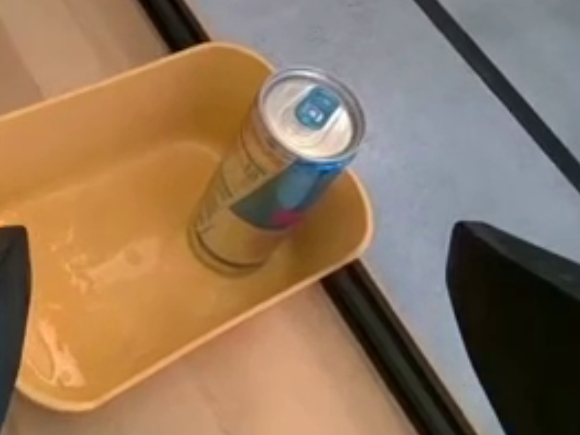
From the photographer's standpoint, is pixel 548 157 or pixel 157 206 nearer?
pixel 157 206

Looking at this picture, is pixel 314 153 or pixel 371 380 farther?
pixel 371 380

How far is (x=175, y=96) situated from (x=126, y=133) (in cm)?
3.6

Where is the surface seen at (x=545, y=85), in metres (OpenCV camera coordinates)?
(0.654, -0.348, 1.950)

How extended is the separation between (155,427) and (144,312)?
0.061 meters

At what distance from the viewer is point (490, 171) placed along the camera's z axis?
1.739 m

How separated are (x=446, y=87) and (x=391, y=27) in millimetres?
206

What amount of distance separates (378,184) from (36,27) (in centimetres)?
120.2

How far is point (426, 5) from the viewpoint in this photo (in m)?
1.937

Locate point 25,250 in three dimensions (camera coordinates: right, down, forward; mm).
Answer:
(-37, 5, 98)

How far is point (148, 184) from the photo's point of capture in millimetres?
435

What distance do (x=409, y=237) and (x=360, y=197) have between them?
3.935 ft

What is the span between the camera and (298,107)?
0.329 meters

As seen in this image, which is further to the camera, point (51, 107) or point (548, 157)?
point (548, 157)

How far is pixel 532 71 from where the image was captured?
6.418ft

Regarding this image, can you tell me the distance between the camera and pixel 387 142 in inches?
65.54

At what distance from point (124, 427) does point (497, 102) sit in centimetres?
164.6

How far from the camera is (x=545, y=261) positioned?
101mm

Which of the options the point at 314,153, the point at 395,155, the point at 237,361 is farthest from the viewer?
the point at 395,155

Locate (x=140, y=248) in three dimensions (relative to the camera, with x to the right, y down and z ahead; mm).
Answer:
(-88, 18, 416)

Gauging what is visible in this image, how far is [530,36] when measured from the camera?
6.636ft

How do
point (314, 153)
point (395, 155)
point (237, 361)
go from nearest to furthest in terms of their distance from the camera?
point (314, 153) < point (237, 361) < point (395, 155)

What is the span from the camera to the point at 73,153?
0.399m
